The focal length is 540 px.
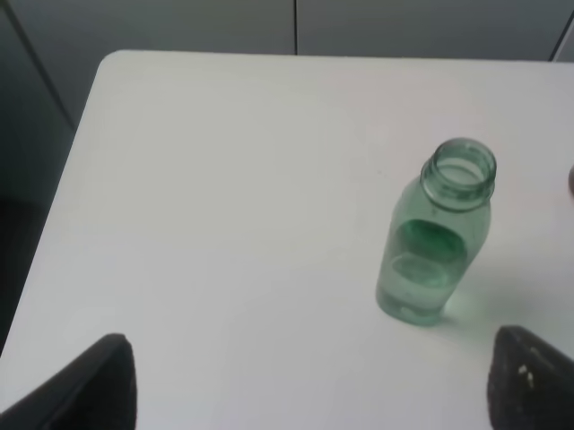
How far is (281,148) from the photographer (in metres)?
0.620

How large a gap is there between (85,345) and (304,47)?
1.732 ft

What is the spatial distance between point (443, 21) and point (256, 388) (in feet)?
1.832

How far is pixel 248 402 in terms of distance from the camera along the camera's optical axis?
1.538 feet

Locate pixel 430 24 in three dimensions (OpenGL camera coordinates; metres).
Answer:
(0.200, 0.261, -0.764)

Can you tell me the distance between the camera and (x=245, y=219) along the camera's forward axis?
1.868 ft

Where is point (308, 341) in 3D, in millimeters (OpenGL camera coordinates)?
(21, -118, -497)

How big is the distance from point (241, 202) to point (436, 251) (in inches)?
9.86

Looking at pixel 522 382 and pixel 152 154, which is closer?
pixel 522 382

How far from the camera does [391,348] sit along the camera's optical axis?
1.615ft

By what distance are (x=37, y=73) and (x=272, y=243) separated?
0.615m

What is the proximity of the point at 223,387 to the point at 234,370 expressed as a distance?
0.055 ft

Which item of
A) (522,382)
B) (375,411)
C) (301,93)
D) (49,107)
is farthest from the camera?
(49,107)

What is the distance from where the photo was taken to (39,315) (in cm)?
51.5

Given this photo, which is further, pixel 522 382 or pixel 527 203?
pixel 527 203

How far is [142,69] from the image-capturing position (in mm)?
691

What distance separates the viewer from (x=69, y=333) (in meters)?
0.505

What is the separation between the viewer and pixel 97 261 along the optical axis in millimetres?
545

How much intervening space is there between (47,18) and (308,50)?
39.2 cm

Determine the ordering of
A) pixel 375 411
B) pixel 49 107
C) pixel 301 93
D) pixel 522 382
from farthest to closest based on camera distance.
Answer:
pixel 49 107 > pixel 301 93 > pixel 375 411 > pixel 522 382

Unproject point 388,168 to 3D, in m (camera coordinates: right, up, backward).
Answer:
(0.113, 0.048, -0.602)

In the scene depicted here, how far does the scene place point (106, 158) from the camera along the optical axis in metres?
0.615
